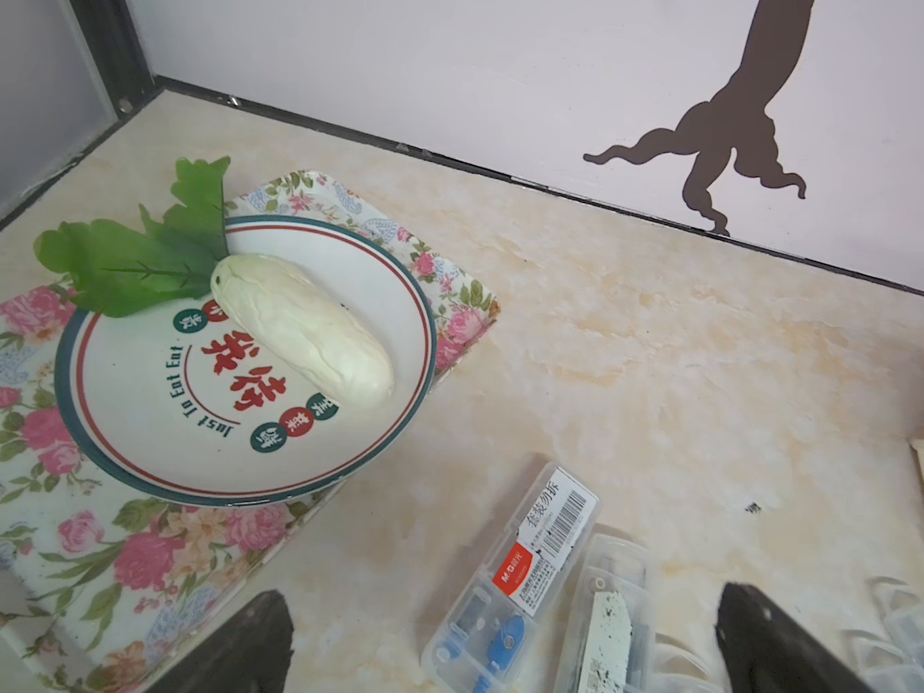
Question: Would lining up on the white vegetable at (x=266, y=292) mean heading right?
Answer: no

Question: Fingertips: closer than 100 mm to the floral tray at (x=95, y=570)?
Answer: no

Question: Along the gripper's forward direction, how far do the fingertips have left to the plate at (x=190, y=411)?
Answer: Still 151 mm.

Question: In order to align with the plate, should the arm translate left or right?
Answer: Left, no doubt.

Question: How much reach is still needed along the approach axis to get level with the white vegetable?
Answer: Around 180 mm forward.

Question: What vertical offset, in the gripper frame, lies between the white vegetable and the gripper's approach axis?
Answer: 6 mm up in the tool frame.

